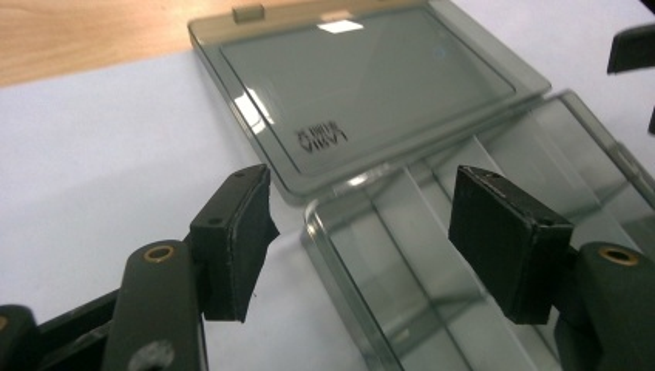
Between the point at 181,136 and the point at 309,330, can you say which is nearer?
the point at 309,330

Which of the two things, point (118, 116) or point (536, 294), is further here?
point (118, 116)

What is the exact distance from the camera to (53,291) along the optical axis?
136 mm

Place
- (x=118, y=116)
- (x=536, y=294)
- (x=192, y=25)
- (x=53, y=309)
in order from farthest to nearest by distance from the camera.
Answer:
(x=192, y=25)
(x=118, y=116)
(x=53, y=309)
(x=536, y=294)

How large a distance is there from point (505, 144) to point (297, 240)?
144mm

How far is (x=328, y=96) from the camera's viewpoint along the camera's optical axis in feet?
0.702

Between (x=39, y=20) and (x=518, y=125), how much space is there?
0.981 ft

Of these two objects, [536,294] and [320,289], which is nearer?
[536,294]

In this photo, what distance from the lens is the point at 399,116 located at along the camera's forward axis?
0.729 ft

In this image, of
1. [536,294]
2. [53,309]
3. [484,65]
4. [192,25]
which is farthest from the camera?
[484,65]

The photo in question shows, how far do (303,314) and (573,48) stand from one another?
1.134 ft

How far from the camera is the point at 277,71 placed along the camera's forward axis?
21.1 cm

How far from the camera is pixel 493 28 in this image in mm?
294

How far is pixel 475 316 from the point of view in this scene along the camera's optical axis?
0.147m

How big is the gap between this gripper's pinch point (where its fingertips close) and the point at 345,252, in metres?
0.071

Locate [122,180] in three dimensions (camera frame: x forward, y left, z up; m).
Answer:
(0.161, 0.099, 0.003)

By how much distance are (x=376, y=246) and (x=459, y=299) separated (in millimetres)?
48

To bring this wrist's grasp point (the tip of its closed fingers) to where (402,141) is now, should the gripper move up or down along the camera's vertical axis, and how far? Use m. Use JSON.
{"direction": "up", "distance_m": 0.030}

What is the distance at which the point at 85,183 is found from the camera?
15.6 cm

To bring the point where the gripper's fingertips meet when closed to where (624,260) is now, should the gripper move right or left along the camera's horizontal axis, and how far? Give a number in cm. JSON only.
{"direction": "right", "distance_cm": 4.7}

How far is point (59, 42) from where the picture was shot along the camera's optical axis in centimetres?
20.3

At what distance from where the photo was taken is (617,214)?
0.209 meters

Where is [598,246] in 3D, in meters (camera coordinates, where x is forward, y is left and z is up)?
(0.067, -0.055, -0.012)

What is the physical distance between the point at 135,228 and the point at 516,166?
0.713ft

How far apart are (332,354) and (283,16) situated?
9.42 inches

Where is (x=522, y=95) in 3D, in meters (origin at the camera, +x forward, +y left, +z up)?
(0.266, -0.156, 0.072)

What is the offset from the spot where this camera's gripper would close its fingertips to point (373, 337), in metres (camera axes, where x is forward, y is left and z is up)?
(0.014, -0.007, -0.055)
